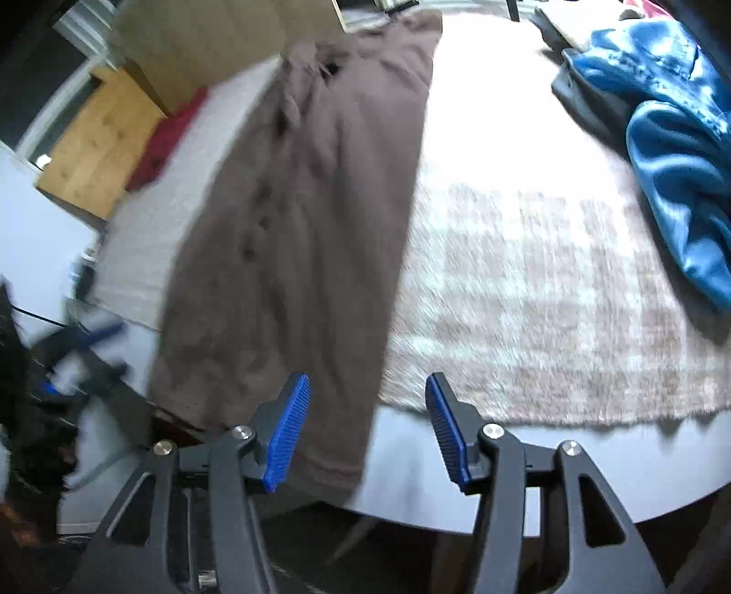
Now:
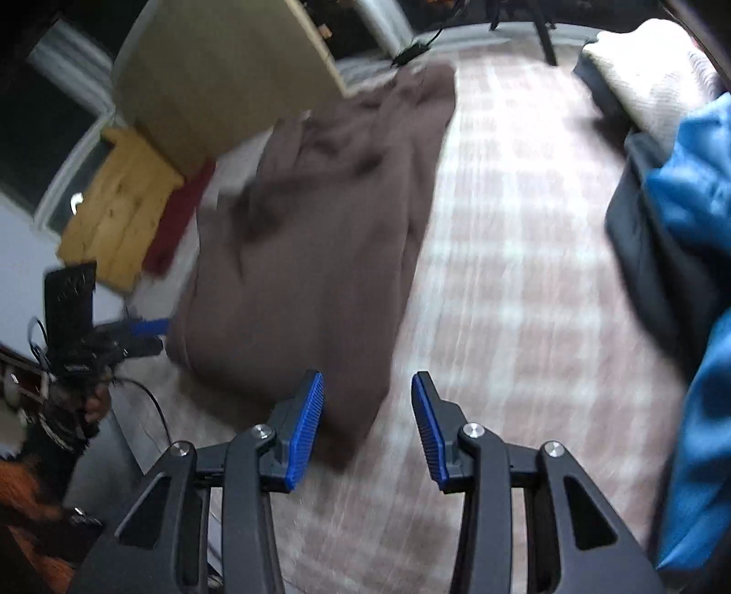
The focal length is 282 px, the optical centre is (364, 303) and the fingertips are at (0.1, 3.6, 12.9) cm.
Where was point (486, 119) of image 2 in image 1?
[466, 43]
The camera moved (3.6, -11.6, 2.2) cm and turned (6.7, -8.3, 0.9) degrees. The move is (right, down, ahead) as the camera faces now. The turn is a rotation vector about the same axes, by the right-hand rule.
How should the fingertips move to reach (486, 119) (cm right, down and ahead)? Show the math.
In image 1: (466, 43)
Lens distortion: too large to triangulate
Estimated depth ≈ 21.0 cm
Right of the camera ≈ 11.8 cm
Down from the camera ≈ -17.9 cm
From the fingertips = (right, down, depth) - fingertips = (11.8, -17.9, 21.0) - (0.1, 3.6, 12.9) = (11.7, -21.5, 8.1) cm
If I closed now, would that point be between the fingertips? no
